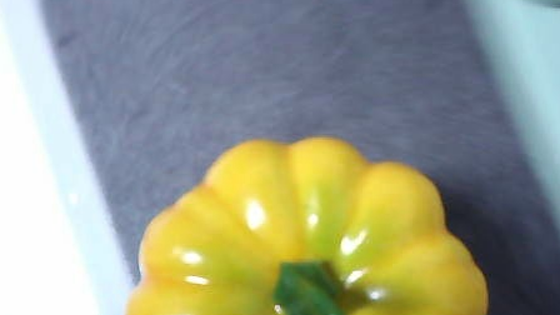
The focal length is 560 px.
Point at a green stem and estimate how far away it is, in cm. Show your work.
Location: (308, 288)
Endpoints: (274, 296), (336, 296)
Size in pixels = 336 - 274 = 62 px
Physical size ~ 1.1 cm
Distance from the camera = focal length * physical size / size in pixels = 560 * 1.1 / 62 = 9.9 cm
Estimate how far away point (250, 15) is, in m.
0.22
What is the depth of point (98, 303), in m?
0.22
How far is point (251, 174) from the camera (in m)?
0.11
